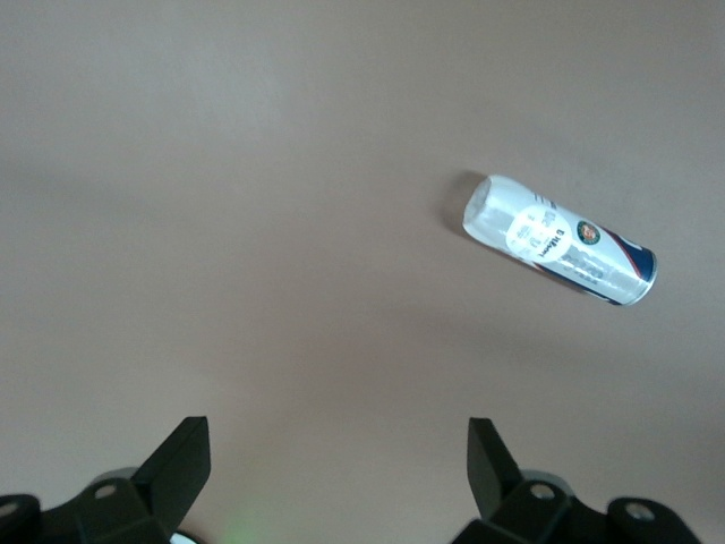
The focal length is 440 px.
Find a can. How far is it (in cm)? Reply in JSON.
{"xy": [510, 218], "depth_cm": 46.1}
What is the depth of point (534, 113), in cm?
50.4
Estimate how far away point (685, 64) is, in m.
0.493
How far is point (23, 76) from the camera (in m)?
0.486
